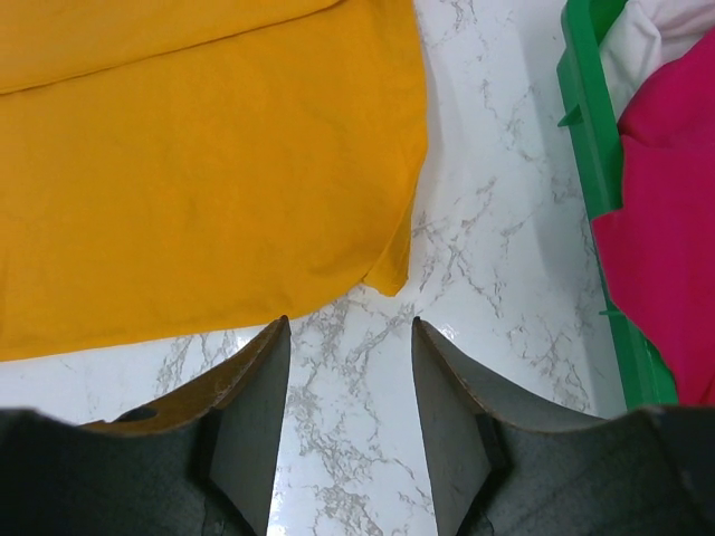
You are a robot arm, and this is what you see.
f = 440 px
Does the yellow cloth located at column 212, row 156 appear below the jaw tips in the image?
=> No
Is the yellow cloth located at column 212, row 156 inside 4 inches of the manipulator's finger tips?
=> No
